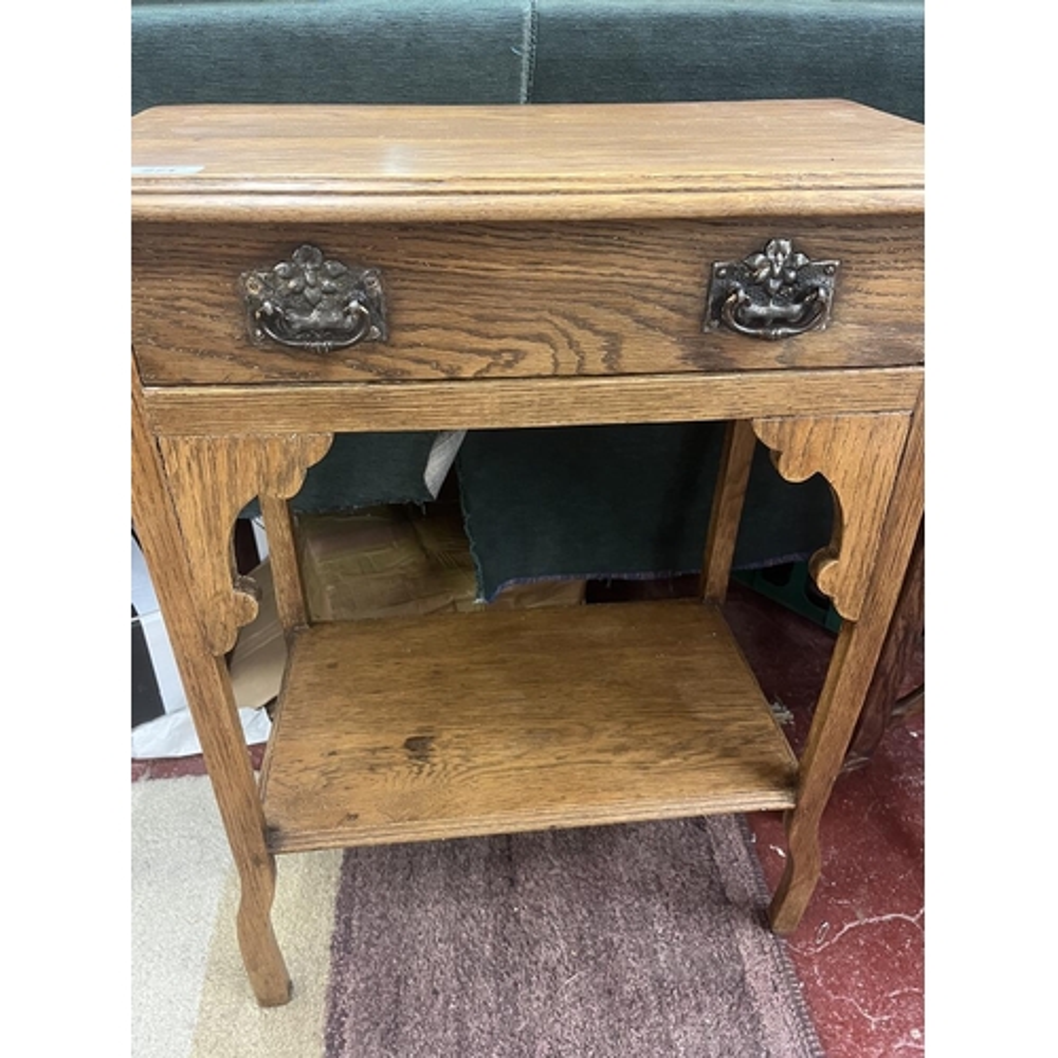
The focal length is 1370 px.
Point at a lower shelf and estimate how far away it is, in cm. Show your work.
Position in the image: (519, 724)
Edges: (269, 745), (769, 712)
Size in the image = √((769 − 269)² + (745 − 712)²) = 501 px
Physical size ≈ 46.4 cm
Depth = focal length × physical size ÷ size in the image = 1370 × 46.4 ÷ 501 = 126.9 cm
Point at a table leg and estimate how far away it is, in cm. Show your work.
Position in the image: (208, 712)
Edges: (138, 381), (278, 1004)
Size in the image = √((278 − 138)² + (1004 − 381)²) = 639 px
Physical size ≈ 49.1 cm
Depth = focal length × physical size ÷ size in the image = 1370 × 49.1 ÷ 639 = 105.3 cm
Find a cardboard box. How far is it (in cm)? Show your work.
Position in the image: (373, 585)
Edges: (242, 631), (580, 580)
Size in the image = √((580 − 242)² + (631 − 580)²) = 342 px
Physical size ≈ 38.3 cm
Depth = focal length × physical size ÷ size in the image = 1370 × 38.3 ÷ 342 = 153.4 cm
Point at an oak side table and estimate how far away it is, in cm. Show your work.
Position in the image: (519, 341)
Edges: (214, 786), (817, 100)
Size in the image = √((817 − 214)² + (786 − 100)²) = 913 px
Physical size ≈ 62.5 cm
Depth = focal length × physical size ÷ size in the image = 1370 × 62.5 ÷ 913 = 93.8 cm
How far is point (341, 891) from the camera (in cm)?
133.9
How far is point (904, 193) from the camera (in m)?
0.879
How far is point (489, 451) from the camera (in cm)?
144.0
